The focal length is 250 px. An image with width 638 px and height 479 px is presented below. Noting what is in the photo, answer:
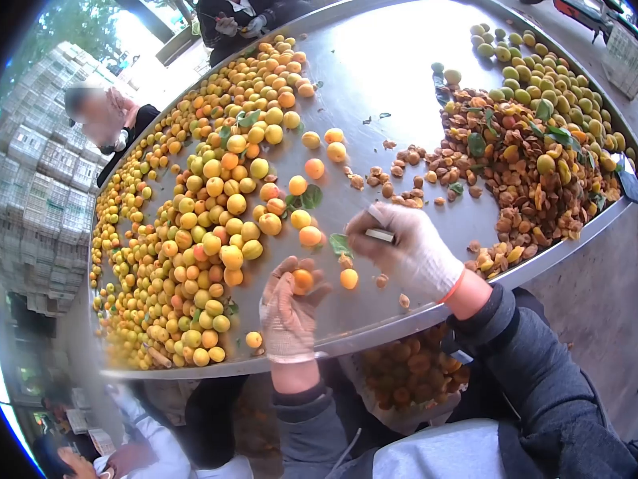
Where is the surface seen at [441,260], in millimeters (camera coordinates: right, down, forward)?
(119, 20, 218)

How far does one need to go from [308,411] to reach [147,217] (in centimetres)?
83.9

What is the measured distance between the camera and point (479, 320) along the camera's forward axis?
213 millimetres

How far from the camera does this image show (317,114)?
54.2cm

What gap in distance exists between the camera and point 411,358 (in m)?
0.493

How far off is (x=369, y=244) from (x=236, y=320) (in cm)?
37.5

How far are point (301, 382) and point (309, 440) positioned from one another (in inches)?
3.85

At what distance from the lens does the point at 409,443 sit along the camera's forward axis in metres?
0.214

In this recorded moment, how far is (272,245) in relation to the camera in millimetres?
499

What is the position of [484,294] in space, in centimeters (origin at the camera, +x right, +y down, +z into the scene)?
(17.0, 5.7, 20.9)

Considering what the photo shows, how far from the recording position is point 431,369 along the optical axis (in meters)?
0.458

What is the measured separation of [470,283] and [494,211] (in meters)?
0.256

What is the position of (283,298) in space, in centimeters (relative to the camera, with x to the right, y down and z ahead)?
(-4.3, 7.0, 28.4)

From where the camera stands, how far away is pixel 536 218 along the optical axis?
295 mm

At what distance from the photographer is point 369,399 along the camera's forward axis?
0.511m

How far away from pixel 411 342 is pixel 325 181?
16.07 inches

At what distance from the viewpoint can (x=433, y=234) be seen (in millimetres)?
233
